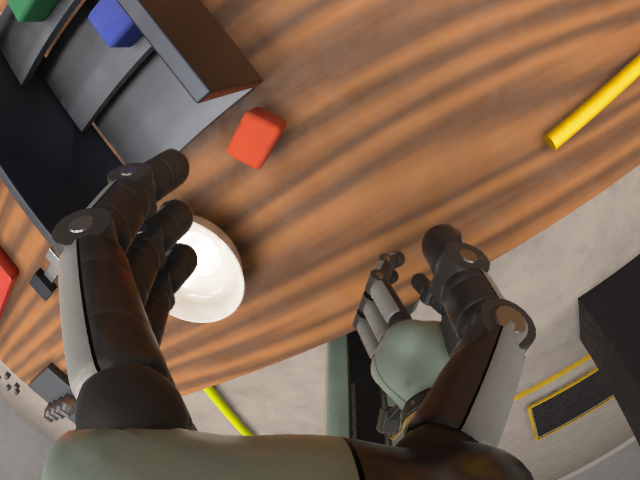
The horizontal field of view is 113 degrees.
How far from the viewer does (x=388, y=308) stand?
246 millimetres

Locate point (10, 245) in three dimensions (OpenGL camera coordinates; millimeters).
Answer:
(-616, -11, -433)

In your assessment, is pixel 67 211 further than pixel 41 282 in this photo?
No

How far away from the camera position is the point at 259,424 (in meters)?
2.269

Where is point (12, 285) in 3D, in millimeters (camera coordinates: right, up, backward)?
(-660, -98, -465)

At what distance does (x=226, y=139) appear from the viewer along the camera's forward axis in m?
0.340

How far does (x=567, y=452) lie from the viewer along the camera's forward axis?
308.0 cm

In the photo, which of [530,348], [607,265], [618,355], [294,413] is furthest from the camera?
[294,413]

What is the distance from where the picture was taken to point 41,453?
3495mm

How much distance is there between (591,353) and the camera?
154.9 centimetres

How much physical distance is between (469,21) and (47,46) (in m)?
0.441

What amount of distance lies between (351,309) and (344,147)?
0.232 meters

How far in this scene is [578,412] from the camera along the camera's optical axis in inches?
90.77

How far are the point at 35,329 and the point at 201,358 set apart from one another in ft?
1.603

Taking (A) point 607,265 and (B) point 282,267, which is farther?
(A) point 607,265

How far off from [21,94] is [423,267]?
1.761 feet

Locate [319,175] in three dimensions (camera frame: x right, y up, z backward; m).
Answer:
(-0.001, 0.073, -0.359)

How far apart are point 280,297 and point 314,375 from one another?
161.8cm

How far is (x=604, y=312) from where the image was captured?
1333 mm

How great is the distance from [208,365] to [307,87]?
0.495 meters

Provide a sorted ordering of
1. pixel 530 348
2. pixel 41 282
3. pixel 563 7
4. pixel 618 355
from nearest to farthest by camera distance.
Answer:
pixel 563 7 < pixel 41 282 < pixel 618 355 < pixel 530 348

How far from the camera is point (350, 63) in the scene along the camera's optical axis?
29.6 cm

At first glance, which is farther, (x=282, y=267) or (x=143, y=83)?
(x=282, y=267)
